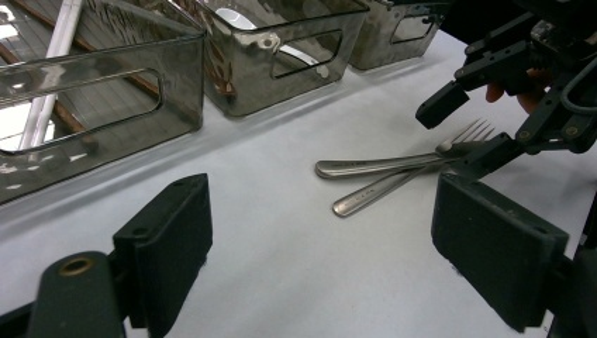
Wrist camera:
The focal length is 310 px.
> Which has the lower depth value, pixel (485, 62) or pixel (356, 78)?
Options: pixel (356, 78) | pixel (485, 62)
pixel (485, 62)
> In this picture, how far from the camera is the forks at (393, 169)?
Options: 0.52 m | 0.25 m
0.25 m
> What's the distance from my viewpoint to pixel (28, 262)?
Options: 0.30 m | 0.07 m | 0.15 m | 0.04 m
0.15 m
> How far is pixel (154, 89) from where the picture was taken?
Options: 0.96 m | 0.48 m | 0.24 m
0.24 m
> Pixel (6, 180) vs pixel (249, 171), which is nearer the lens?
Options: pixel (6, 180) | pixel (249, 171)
pixel (6, 180)
